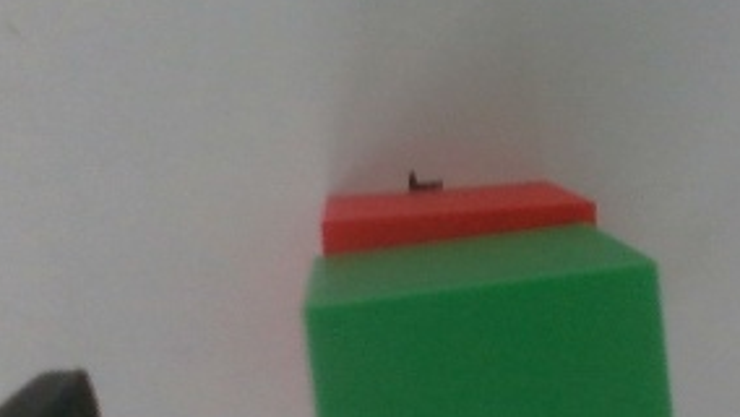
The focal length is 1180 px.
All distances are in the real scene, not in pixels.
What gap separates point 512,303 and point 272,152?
102 mm

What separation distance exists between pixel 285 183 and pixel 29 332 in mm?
57

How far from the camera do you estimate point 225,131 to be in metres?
0.236

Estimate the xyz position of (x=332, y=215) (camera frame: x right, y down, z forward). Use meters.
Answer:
(-0.007, 0.001, 0.217)

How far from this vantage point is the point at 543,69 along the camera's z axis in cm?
23.6

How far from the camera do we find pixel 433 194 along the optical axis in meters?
0.229

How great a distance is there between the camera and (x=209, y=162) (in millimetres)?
237

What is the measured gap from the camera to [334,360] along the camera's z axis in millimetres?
143

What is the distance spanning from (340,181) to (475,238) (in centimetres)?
4.0

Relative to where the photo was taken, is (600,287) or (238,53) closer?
(600,287)

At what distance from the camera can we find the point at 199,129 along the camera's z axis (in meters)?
0.236

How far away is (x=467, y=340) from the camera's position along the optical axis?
0.144m

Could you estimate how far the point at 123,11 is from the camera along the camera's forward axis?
0.234 m

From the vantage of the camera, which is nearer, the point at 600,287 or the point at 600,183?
the point at 600,287

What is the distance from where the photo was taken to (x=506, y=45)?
235mm

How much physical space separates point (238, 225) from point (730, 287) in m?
0.102

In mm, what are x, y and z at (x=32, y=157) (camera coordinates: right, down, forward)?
(-66, -10, 235)

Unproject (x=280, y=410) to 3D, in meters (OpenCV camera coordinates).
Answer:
(-0.018, 0.040, 0.241)

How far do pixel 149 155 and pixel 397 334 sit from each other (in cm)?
10.7

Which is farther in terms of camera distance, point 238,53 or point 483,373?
point 238,53
